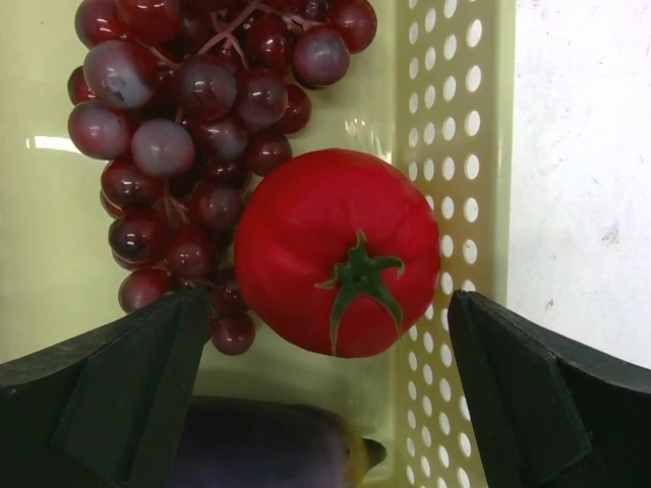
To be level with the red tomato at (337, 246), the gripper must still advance 1 cm.
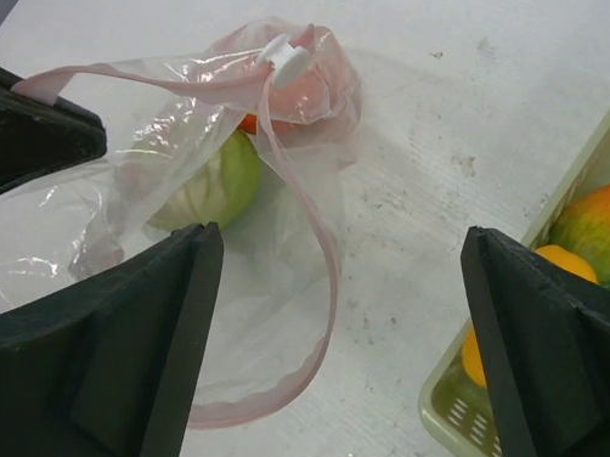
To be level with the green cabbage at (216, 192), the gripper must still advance 14 cm.
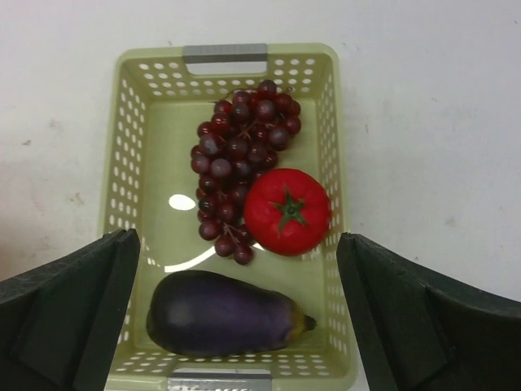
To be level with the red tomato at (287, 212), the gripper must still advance 10 cm.
